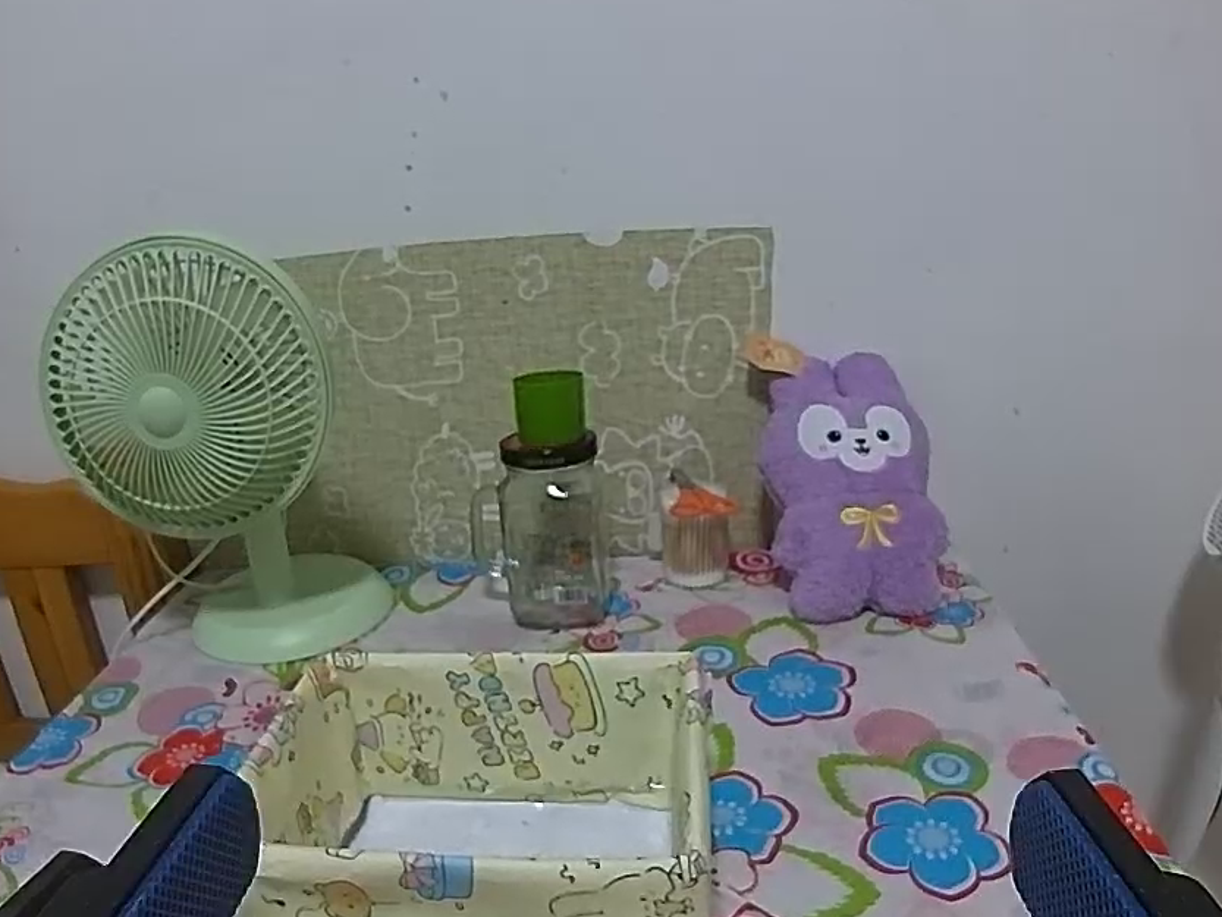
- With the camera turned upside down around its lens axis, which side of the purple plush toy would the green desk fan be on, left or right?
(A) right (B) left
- A
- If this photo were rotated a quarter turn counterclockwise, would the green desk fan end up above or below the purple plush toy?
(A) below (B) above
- A
